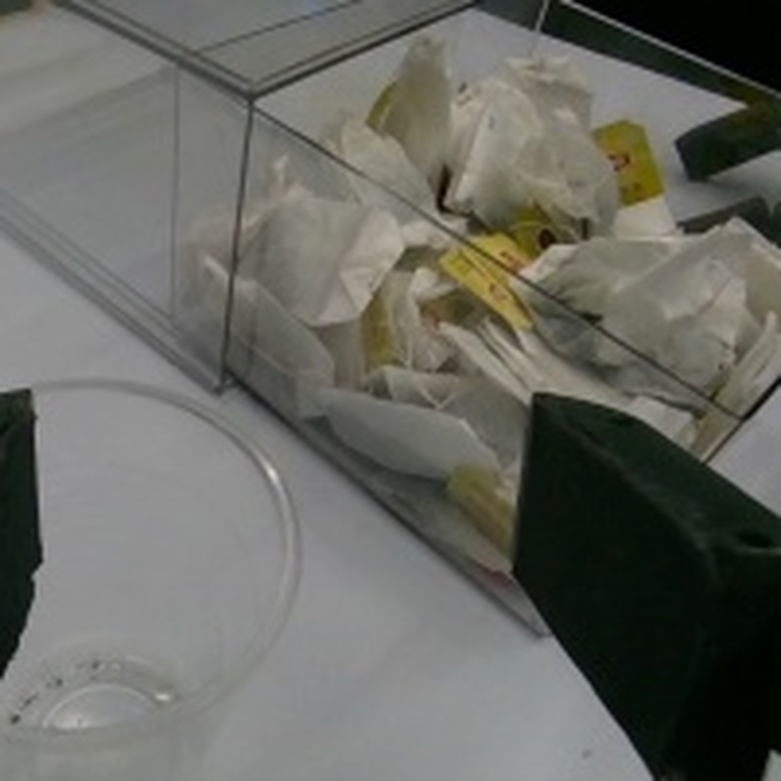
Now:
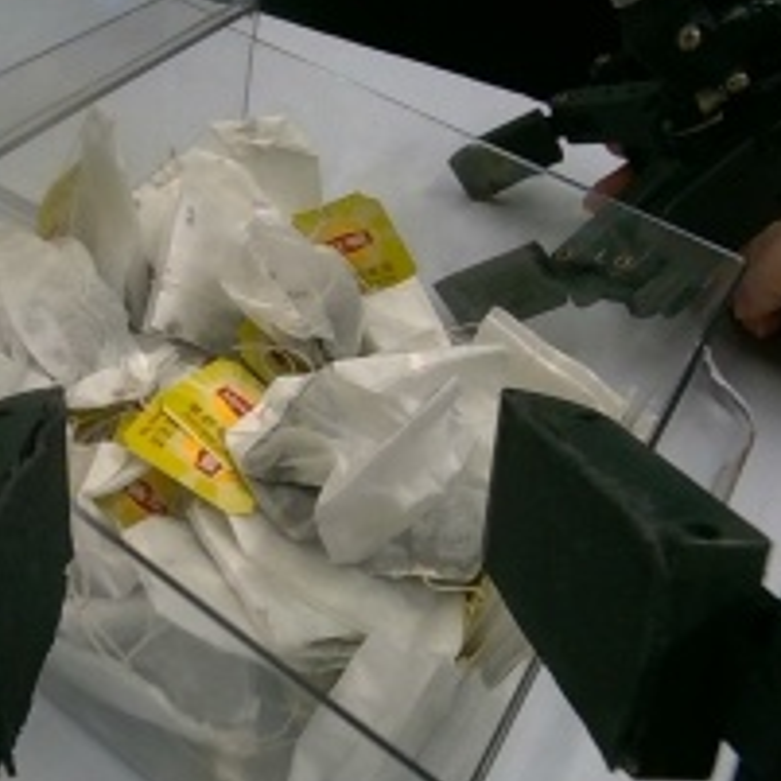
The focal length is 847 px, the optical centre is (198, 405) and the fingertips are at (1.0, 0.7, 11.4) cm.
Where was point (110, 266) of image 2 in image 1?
[419, 156]
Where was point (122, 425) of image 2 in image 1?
[433, 259]
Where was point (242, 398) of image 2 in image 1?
[518, 261]
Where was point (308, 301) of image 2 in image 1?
[584, 189]
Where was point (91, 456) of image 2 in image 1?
[410, 275]
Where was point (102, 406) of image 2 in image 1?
[418, 246]
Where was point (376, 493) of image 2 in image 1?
[649, 299]
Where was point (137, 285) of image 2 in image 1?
[437, 176]
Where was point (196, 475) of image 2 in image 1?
[490, 298]
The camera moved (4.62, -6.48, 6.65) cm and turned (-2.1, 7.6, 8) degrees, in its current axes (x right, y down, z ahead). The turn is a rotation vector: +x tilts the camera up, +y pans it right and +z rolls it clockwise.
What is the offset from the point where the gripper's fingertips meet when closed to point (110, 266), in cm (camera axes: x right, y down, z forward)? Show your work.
In image 1: (419, 156)
Lens distortion: small
Corrected for the turn = (419, 156) rotated by (2.1, -7.6, -8) degrees = (266, 108)
Shift in y = 108 - 266 = -158 px
Pixels from centre = 108 - 405 = -297 px
Depth = (focal length * move down - pixels from centre * move ahead) / shift = (847 * (-6.48) - (-297) * 6.65) / (-158) = (-5488.56 - (-1975.05)) / (-158) = -3513.51 / (-158) = 22.2 cm
Right of the camera = (x - centre x) * depth / focal length = (110 - 198) * 22.2 / 847 = -2.3 cm
Down from the camera = (y - centre y) * depth / focal length = (266 - 405) * 22.2 / 847 = -3.6 cm
From the fingertips = (right, down, depth) - fingertips = (-2.3, -3.6, 22.2) - (1.0, 0.7, 11.4) = (-3.3, -4.3, 10.8) cm
Would the fingertips close on that exact spot? no
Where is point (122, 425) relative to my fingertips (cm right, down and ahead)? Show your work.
In image 1: (433, 259)
Lens distortion: small
Corrected for the turn = (433, 259) rotated by (2.1, -7.6, -8) degrees = (293, 208)
Shift in y = 208 - 425 = -217 px
Pixels from centre = 208 - 405 = -197 px
Depth = (focal length * move down - pixels from centre * move ahead) / shift = (847 * (-6.48) - (-197) * 6.65) / (-217) = (-5488.56 - (-1310.05)) / (-217) = -4178.51 / (-217) = 19.3 cm
Right of the camera = (x - centre x) * depth / focal length = (122 - 198) * 19.3 / 847 = -1.7 cm
Down from the camera = (y - centre y) * depth / focal length = (425 - 405) * 19.3 / 847 = 0.5 cm
From the fingertips = (right, down, depth) - fingertips = (-1.7, 0.5, 19.3) - (1.0, 0.7, 11.4) = (-2.7, -0.2, 7.9) cm
Would the fingertips close on that exact spot? no
